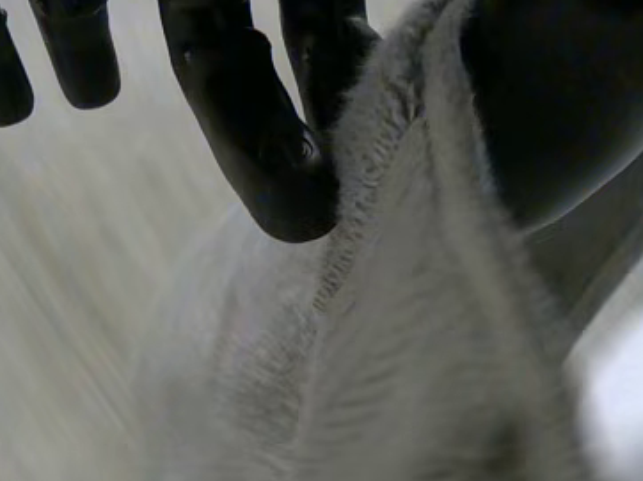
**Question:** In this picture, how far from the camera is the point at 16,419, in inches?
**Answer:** Approximately 21 in

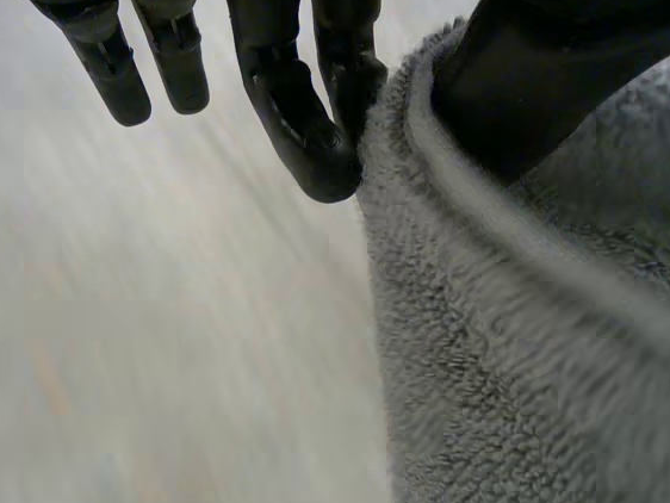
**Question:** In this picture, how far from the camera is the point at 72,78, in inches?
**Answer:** Approximately 28 in

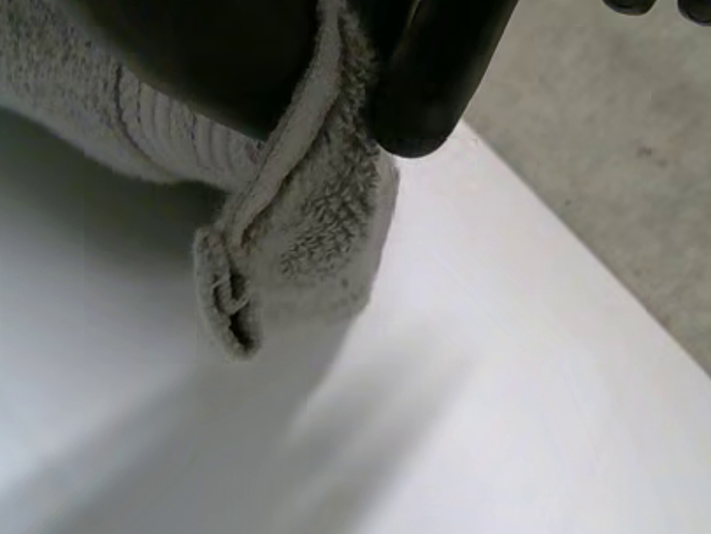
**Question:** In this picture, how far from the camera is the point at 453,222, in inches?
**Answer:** Approximately 21 in

